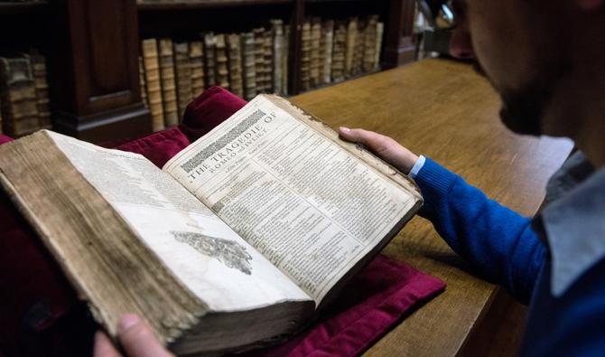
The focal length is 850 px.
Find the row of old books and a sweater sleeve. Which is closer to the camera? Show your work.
Row of old books: pixel (253, 62), depth: about 282.5 cm
Sweater sleeve: pixel (482, 230), depth: about 129.4 cm
Depths: 129.4 < 282.5
Answer: sweater sleeve
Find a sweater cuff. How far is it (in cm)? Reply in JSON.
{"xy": [434, 183], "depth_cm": 133.4}
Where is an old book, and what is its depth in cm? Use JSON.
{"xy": [153, 82], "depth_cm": 248.0}
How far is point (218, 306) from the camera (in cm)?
95.9
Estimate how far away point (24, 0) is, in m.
2.068
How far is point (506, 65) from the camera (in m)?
1.063
